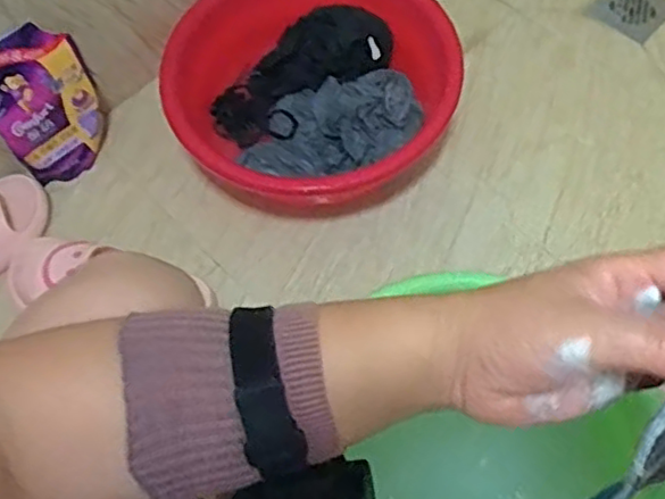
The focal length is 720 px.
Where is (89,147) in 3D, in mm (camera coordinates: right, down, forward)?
(-325, -137, 946)

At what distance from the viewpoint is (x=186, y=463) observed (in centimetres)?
31.8

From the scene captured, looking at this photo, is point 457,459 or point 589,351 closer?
point 589,351

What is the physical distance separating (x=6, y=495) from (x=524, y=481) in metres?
0.540

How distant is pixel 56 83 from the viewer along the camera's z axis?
866 mm

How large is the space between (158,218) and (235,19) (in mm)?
281

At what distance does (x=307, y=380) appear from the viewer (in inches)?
12.57

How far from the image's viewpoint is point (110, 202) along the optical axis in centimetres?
95.5

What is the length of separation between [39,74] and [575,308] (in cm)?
75.3

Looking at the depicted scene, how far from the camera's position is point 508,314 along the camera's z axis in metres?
0.311

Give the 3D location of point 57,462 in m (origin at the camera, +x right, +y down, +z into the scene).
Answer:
(-0.116, 0.089, 0.304)

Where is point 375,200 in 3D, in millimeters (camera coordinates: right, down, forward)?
(56, -64, 934)

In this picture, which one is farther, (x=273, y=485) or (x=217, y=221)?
(x=217, y=221)

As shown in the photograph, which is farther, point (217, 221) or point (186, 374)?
point (217, 221)

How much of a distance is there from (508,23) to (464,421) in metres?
0.610

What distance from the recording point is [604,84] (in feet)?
3.232

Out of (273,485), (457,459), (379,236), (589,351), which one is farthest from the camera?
(379,236)

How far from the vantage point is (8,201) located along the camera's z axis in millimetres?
908

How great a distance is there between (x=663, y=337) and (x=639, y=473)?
3.61 inches

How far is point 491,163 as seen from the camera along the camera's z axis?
0.937 metres

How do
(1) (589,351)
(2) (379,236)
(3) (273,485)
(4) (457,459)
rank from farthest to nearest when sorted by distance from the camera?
(2) (379,236) → (4) (457,459) → (3) (273,485) → (1) (589,351)

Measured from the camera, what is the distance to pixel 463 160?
944mm

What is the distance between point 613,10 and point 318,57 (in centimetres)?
46.8
